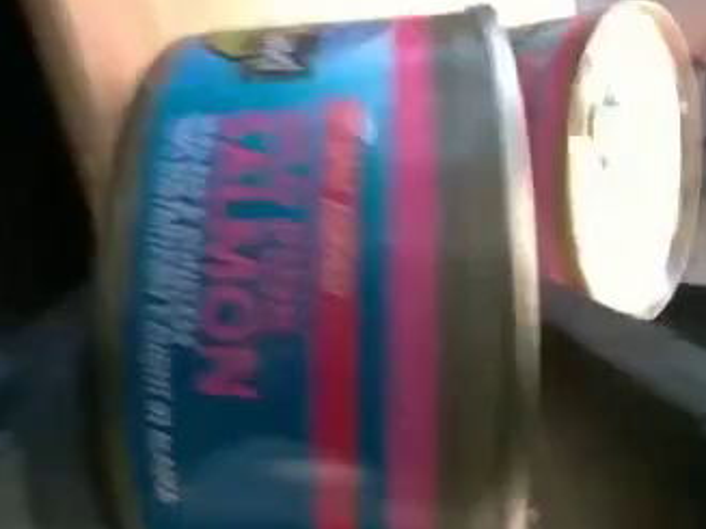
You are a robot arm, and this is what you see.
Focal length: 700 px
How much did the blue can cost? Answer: The photo can't show what the can cost.
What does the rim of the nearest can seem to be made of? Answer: Shiny metal
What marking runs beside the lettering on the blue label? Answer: Red and pink stripes
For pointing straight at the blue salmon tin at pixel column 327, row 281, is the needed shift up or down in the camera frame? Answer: up
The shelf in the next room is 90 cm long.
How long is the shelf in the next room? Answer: 90 cm
